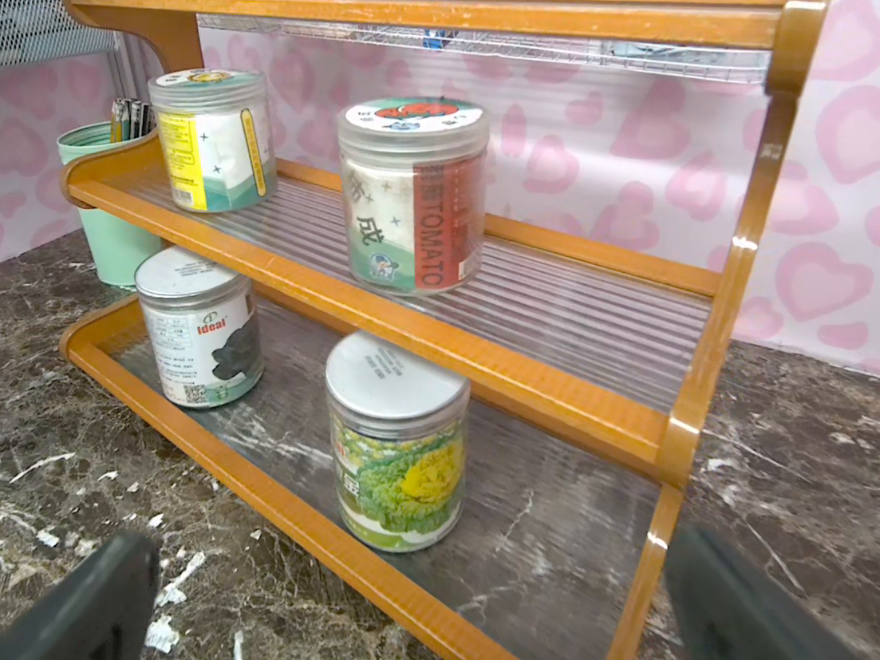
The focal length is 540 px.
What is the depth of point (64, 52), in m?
0.653
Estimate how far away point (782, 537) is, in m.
0.347
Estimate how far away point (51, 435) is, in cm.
43.2
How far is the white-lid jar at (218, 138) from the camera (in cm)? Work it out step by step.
Physical size: about 7.7 cm
Endpoints: (162, 146), (269, 132)
Size in pixels = sqrt((269 - 162)^2 + (146 - 132)^2) = 108 px
Distance = focal length * physical size / size in pixels = 540 * 7.7 / 108 = 38.5 cm
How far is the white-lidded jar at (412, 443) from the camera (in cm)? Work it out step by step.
Physical size: about 7.5 cm
Endpoints: (333, 439), (464, 447)
Size in pixels = sqrt((464 - 333)^2 + (447 - 439)^2) = 131 px
Distance = focal length * physical size / size in pixels = 540 * 7.5 / 131 = 30.9 cm
